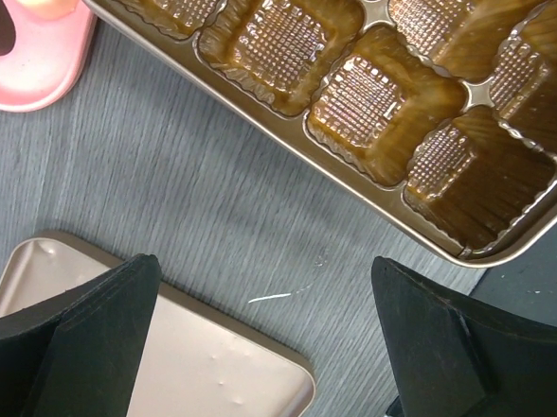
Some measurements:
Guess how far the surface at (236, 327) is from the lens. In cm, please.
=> ~20.9 cm
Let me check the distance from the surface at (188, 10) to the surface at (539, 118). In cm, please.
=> ~15.0 cm
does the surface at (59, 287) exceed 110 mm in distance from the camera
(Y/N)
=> Y
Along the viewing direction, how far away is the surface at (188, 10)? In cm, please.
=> ~15.2 cm
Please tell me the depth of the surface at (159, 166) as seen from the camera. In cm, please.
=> ~18.3 cm
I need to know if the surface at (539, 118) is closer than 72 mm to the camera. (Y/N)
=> N
